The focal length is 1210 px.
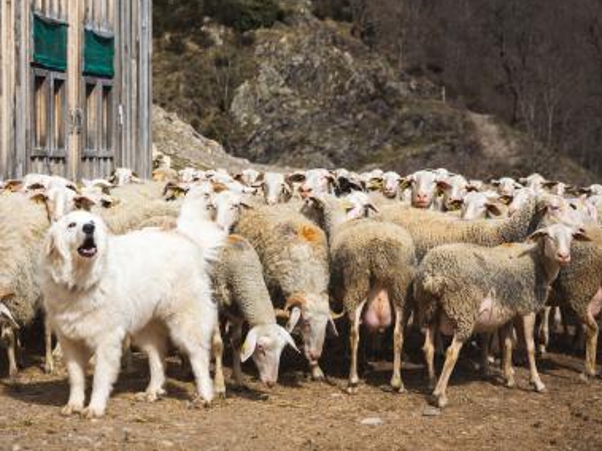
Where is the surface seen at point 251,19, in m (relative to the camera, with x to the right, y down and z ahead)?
(-2.67, -11.18, 65.70)

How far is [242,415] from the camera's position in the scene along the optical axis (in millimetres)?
10278

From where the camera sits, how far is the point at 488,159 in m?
65.2

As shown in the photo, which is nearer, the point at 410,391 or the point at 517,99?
the point at 410,391

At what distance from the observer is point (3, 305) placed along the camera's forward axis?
1124cm

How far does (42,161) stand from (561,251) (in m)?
10.9

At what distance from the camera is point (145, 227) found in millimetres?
12274

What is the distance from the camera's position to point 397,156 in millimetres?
61910

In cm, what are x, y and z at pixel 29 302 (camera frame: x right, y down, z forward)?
(-263, 75, 1165)

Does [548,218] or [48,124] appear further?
[48,124]

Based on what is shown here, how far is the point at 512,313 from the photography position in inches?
465

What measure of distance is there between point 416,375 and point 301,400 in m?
2.05

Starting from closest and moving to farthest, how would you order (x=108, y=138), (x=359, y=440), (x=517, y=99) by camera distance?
(x=359, y=440) < (x=108, y=138) < (x=517, y=99)

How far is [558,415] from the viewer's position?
11049 millimetres

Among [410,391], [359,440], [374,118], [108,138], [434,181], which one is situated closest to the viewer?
[359,440]

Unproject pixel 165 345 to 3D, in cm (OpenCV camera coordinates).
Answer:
(-123, 109, 1104)

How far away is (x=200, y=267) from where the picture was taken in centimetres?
1079

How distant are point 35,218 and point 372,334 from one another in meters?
4.28

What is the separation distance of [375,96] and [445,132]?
165 inches

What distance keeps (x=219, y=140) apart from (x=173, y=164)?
28.8m

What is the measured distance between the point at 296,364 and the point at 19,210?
11.2 feet

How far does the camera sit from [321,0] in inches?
2944
